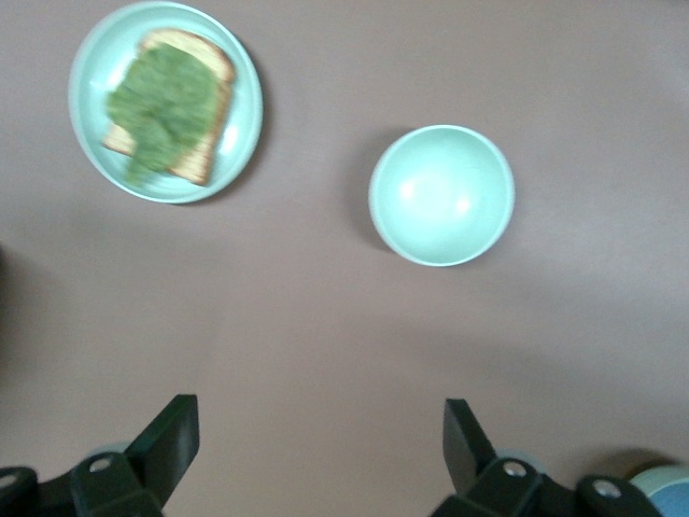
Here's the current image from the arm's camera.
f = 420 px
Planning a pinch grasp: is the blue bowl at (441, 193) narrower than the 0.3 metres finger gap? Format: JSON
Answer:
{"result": true}
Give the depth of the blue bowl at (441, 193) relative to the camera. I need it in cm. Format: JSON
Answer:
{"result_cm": 44.2}
